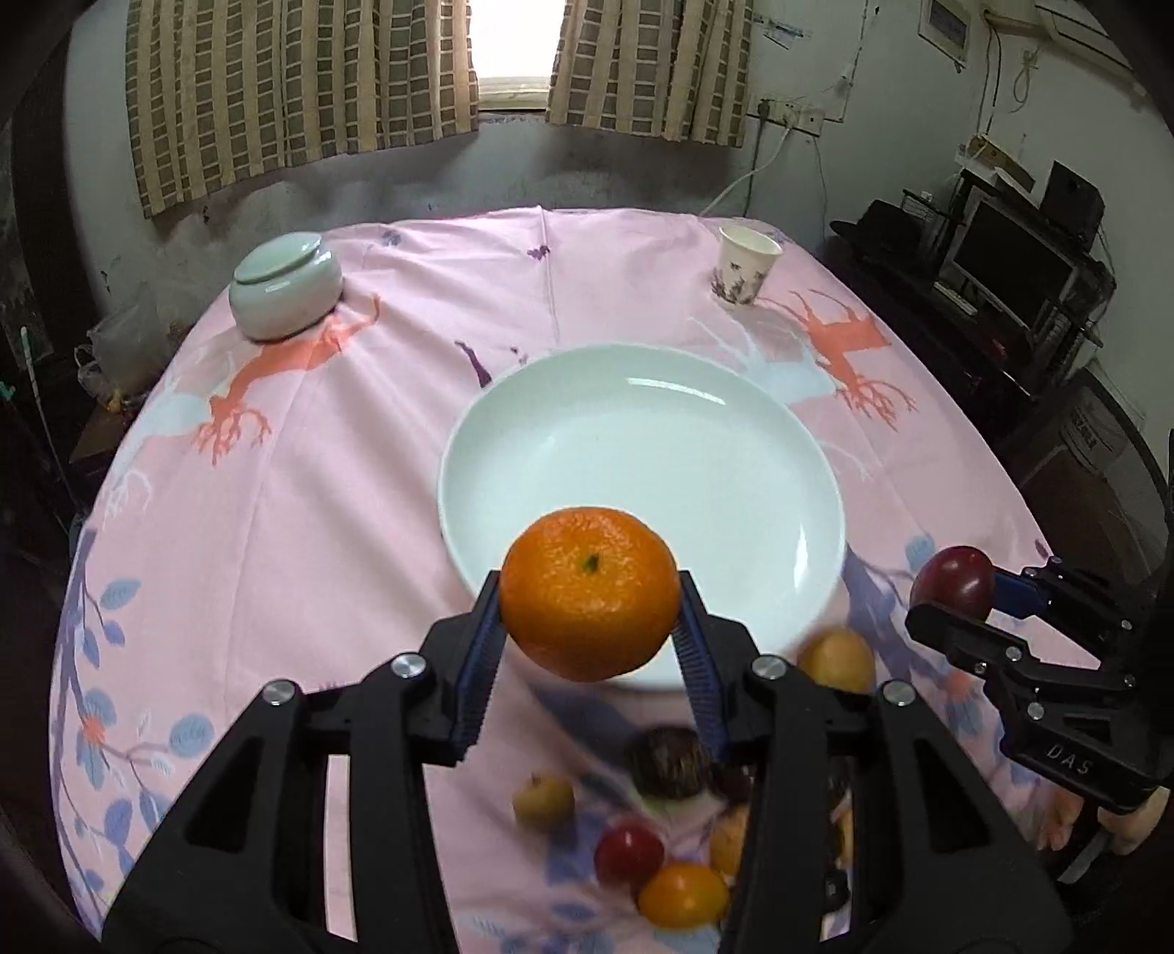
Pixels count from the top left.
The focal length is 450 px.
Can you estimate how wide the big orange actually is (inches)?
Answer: Approximately 1.6 inches.
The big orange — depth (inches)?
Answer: Approximately 3.6 inches.
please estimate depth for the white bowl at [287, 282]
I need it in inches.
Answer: Approximately 13.9 inches.
